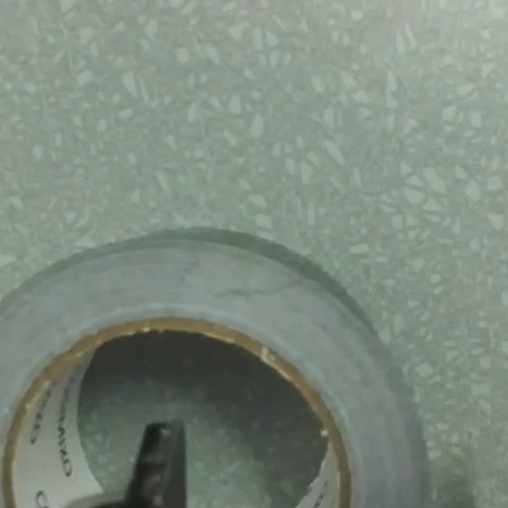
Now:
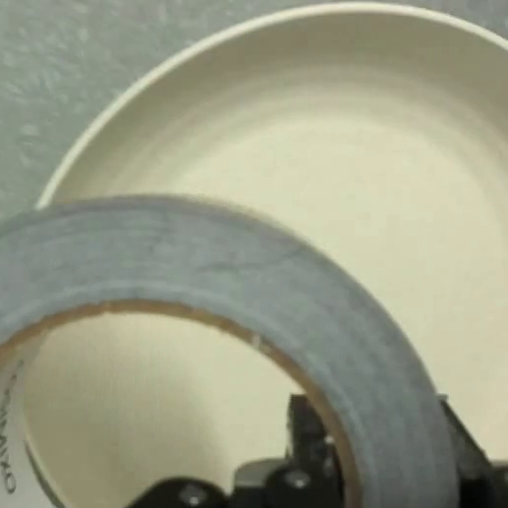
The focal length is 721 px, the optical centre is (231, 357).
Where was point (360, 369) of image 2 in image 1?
moved
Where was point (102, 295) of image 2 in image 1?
moved
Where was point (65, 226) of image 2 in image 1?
moved
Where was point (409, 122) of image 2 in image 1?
out of view
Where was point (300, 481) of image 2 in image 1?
on the gripper
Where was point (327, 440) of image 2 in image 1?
on the gripper
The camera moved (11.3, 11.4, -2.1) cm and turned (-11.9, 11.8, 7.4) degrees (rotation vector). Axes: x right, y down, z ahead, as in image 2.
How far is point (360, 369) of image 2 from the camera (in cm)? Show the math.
Same point in image 1: it moved, so can't triangulate
Estimated depth: about 13.2 cm
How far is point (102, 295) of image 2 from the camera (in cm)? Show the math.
Same point in image 1: it moved, so can't triangulate
Estimated depth: about 12.7 cm
